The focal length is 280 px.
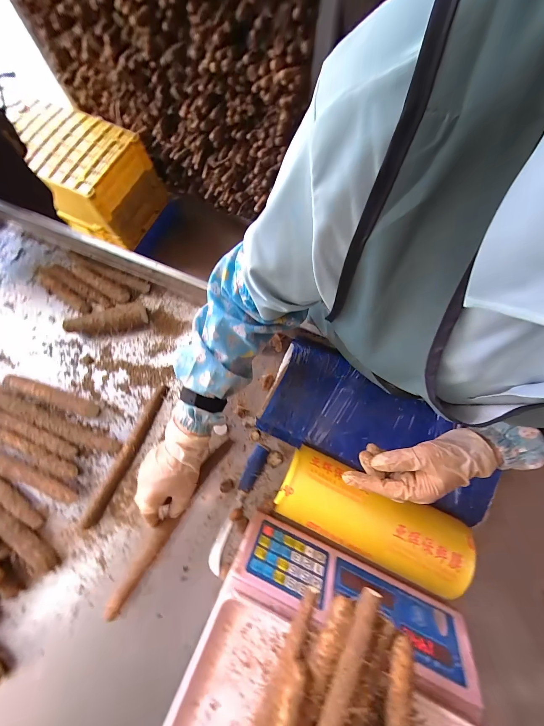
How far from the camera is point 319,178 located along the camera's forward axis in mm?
166

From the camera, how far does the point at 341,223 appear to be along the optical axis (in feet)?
0.57

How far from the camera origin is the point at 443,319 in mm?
198

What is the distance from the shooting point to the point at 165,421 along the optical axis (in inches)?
20.36

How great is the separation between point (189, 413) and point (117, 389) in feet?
0.79

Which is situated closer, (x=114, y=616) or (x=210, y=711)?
(x=210, y=711)

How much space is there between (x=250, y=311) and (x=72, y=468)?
0.41 m

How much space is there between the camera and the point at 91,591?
44.1 centimetres

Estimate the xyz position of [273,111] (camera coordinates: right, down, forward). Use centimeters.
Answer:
(0.4, -84.2, 94.5)

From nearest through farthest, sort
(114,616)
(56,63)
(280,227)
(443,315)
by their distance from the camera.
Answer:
(443,315)
(280,227)
(114,616)
(56,63)

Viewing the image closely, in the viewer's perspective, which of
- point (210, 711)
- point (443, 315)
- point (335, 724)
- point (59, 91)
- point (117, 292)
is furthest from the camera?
point (59, 91)

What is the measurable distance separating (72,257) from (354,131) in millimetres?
664

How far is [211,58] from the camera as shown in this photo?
947 millimetres

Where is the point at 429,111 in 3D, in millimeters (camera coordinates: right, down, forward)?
(69, -110, 124)

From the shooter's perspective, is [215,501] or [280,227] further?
[215,501]

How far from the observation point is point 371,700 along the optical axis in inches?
10.85

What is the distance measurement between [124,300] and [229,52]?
91.5 cm

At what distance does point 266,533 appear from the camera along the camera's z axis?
427 mm

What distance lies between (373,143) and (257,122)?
3.758 ft

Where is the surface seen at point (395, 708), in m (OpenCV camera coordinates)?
(0.122, 0.339, 0.277)

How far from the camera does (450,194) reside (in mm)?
142

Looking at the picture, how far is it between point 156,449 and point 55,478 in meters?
0.22
